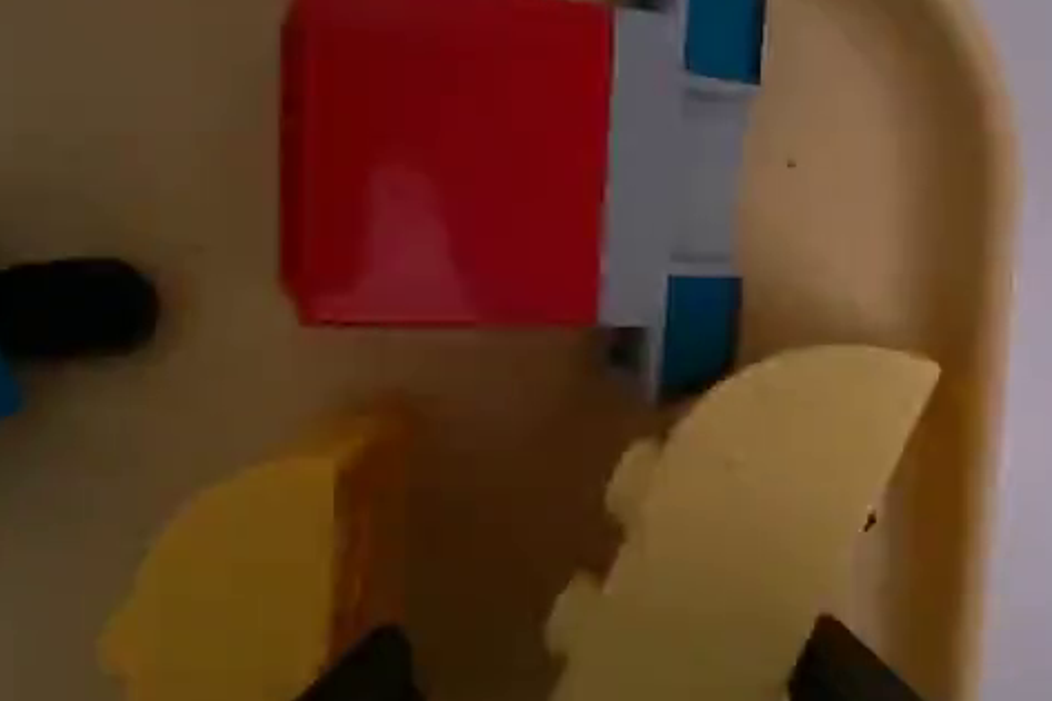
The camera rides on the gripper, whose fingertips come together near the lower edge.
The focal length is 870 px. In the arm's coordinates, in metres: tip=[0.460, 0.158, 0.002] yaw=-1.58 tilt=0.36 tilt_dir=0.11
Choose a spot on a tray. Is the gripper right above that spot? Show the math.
Tray: at (76, 21)
Spot straight below the gripper: (606, 668)
Error right in the picture ≈ -0.065 m
Error up in the picture ≈ 0.073 m
Picture right, in the arm's axes = (cos(yaw), sin(yaw)) = (cos(-1.58), sin(-1.58)) = (-0.009, -1.000)
Picture up, in the arm's axes = (-sin(yaw), cos(yaw)) = (1.000, -0.009)
Move = error right · picture right + error up · picture up = -0.065 · (-0.009, -1.000) + 0.073 · (1.000, -0.009) = (0.074, 0.064) m
New position = tip + move = (0.460, 0.158) + (0.074, 0.064) = (0.534, 0.222) m
Distance to move = √(0.074² + 0.064²) = 0.098 m
Lined up (within 0.02 m)? 0.098 ≥ 0.02, so no
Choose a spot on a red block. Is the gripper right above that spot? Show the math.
Red block: at (441, 101)
Spot straight below the gripper: (606, 668)
Error right in the picture ≈ -0.016 m
Error up in the picture ≈ 0.059 m
Picture right, in the arm's axes = (cos(yaw), sin(yaw)) = (cos(-1.58), sin(-1.58)) = (-0.009, -1.000)
Picture up, in the arm's axes = (-sin(yaw), cos(yaw)) = (1.000, -0.009)
Move = error right · picture right + error up · picture up = -0.016 · (-0.009, -1.000) + 0.059 · (1.000, -0.009) = (0.059, 0.015) m
New position = tip + move = (0.460, 0.158) + (0.059, 0.015) = (0.519, 0.173) m
Distance to move = √(0.059² + 0.015²) = 0.061 m
Lined up (within 0.02 m)? 0.061 ≥ 0.02, so no
